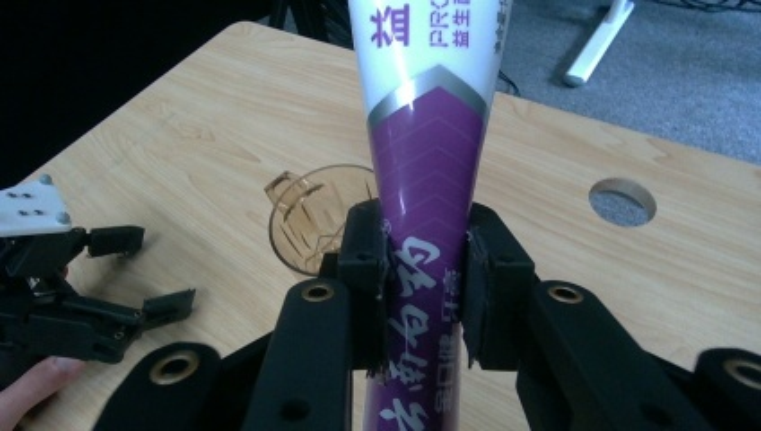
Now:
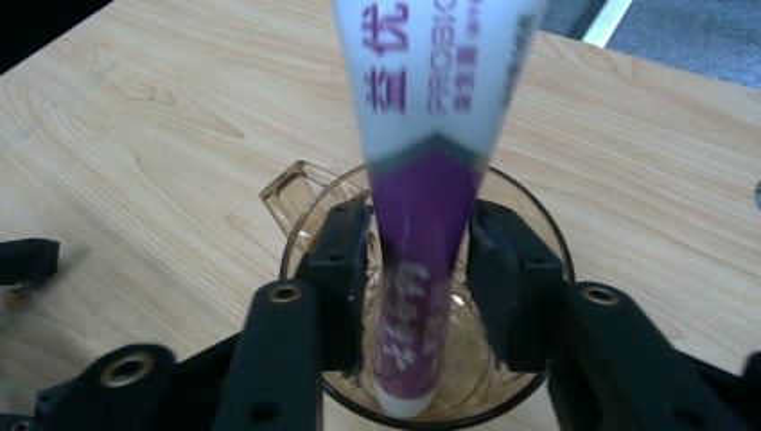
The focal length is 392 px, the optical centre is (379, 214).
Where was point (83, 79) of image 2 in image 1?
[153, 125]
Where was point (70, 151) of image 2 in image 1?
[146, 173]
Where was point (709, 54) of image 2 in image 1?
[687, 83]
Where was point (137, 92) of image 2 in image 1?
[189, 133]
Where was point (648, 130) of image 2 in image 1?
[529, 151]
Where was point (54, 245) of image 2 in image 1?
[141, 229]
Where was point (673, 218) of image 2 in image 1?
[534, 208]
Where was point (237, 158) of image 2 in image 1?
[255, 176]
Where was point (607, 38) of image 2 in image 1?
[591, 70]
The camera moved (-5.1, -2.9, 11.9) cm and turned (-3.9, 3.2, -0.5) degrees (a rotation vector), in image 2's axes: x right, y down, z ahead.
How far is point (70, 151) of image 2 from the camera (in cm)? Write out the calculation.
In image 1: (146, 173)
Lens distortion: small
Corrected for the turn = (146, 173) rotated by (3.9, -3.2, 0.5) degrees = (113, 142)
Parallax in x = 113 − 70 = 43 px
Pixels from centre = 113 − 379 = -266 px
Depth = (focal length × move right − pixels from centre × move ahead) / parallax = (392 × (-5.1) − (-266) × 11.9) / 43 = (-1999.2 − (-3165.4)) / 43 = 1166.2 / 43 = 27.1 cm
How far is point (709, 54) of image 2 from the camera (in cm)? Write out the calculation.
In image 1: (687, 83)
Lens distortion: small
Corrected for the turn = (687, 83) rotated by (3.9, -3.2, 0.5) degrees = (661, 61)
Parallax in x = 661 − 709 = -48 px
Pixels from centre = 661 − 379 = 282 px
Depth = (focal length × move right − pixels from centre × move ahead) / parallax = (392 × (-5.1) − 282 × 11.9) / (-48) = (-1999.2 − 3355.8) / (-48) = -5355 / (-48) = 111.6 cm
